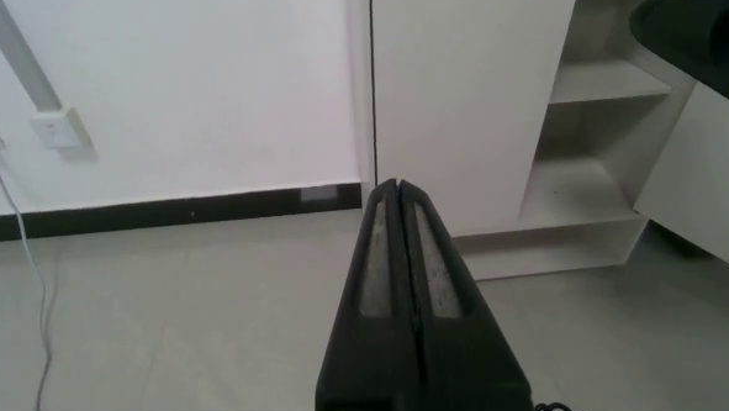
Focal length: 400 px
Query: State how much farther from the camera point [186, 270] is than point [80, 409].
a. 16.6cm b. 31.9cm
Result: a
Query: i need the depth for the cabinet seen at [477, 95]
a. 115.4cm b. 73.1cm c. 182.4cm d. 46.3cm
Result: d
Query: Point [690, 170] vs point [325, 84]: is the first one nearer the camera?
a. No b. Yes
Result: b
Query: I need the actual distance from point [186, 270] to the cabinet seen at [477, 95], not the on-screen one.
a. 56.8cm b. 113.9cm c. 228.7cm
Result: a
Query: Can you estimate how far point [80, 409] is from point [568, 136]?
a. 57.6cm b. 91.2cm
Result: b
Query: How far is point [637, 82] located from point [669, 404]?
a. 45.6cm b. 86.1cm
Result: a
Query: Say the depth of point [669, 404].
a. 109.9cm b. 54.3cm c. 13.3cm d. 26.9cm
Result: b
